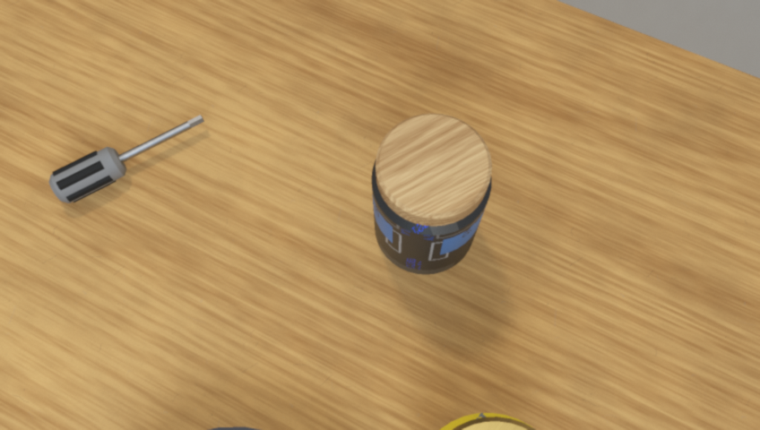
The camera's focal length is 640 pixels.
Estimate the distance that separates the screwdriver seen at (104, 167) and the jar seen at (429, 192). Answer in inches. Leave out the unit. 8.9
Estimate the distance that separates the point at (620, 375) and the point at (447, 252). Answer in inches. Leave out the unit. 5.2
Estimate the distance that separates the point at (516, 425) and the point at (572, 404). Answer in inches. Leave out the unit. 5.0
Estimate the distance that separates the point at (388, 216) and the point at (430, 163). Answer in inches. Leave out the unit. 1.4
what depth is the screwdriver seen at (104, 167) at
Answer in inches. Leave out the unit. 16.3
The jar seen at (429, 192) — depth? Answer in inches. Leave out the unit. 12.6
From the camera's point of view, is the point at (372, 132) more than 10 inches away? Yep
